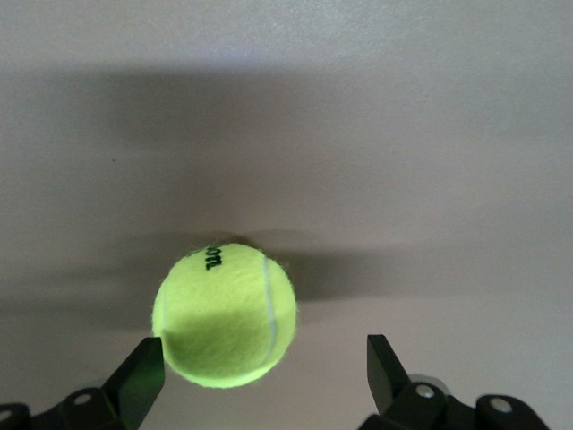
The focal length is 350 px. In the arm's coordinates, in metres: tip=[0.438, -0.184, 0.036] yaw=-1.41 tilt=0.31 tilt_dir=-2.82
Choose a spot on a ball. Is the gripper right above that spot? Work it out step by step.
Ball: at (223, 319)
Where the gripper would land: (265, 342)
Error right in the image ≈ -0.016 m
Error up in the image ≈ 0.024 m
Image right, in the arm's axes = (cos(yaw), sin(yaw)) = (cos(-1.41), sin(-1.41)) = (0.160, -0.987)
Image up, in the arm's axes = (-sin(yaw), cos(yaw)) = (0.987, 0.160)
Move = error right · image right + error up · image up = -0.016 · (0.160, -0.987) + 0.024 · (0.987, 0.160) = (0.021, 0.020) m
Target = tip + move = (0.438, -0.184) + (0.021, 0.020) = (0.459, -0.164) m
Length of the move = √(0.021² + 0.020²) = 0.029 m
Lined up (within 0.02 m)? 0.029 ≥ 0.02, so no
